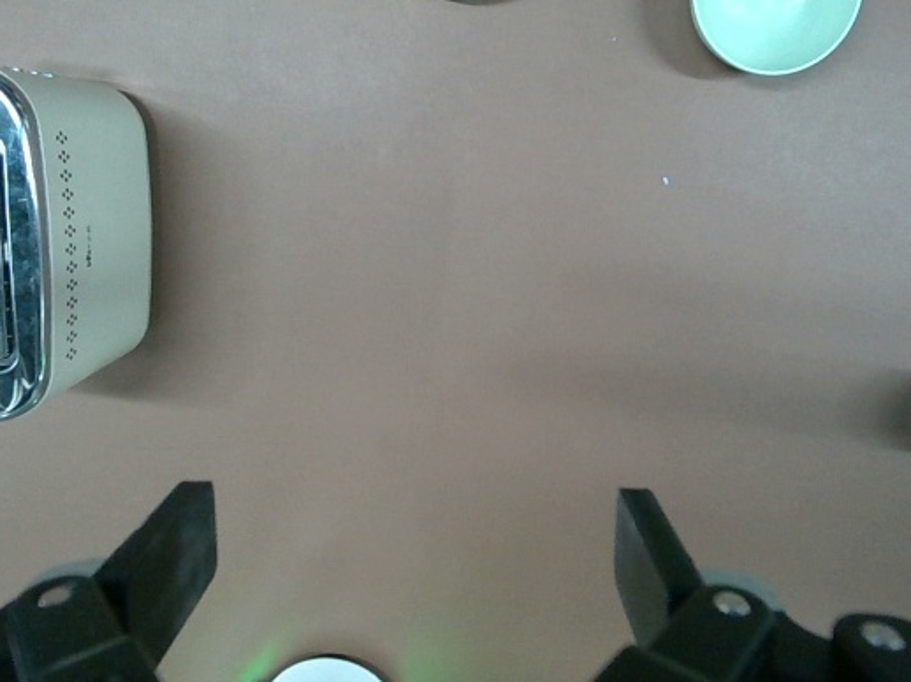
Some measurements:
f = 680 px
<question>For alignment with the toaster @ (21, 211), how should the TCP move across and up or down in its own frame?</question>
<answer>284 mm left, 74 mm up</answer>
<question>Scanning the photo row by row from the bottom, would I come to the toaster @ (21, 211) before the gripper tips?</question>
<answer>no</answer>
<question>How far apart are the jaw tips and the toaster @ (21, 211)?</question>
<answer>417 mm</answer>
